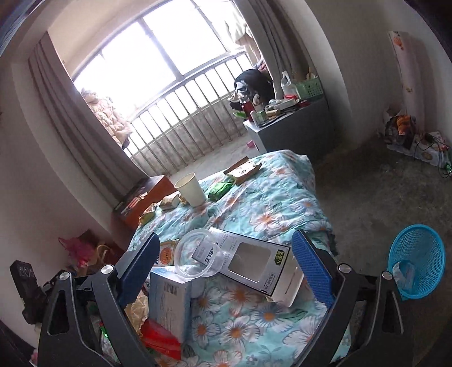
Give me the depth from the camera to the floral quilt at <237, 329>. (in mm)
202 millimetres.

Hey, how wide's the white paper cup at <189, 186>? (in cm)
6.0 centimetres.

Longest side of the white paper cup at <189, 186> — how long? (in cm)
9.6 centimetres.

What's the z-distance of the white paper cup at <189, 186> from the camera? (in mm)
483 millimetres.

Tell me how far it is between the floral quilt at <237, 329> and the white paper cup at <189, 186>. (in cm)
37.6 centimetres.

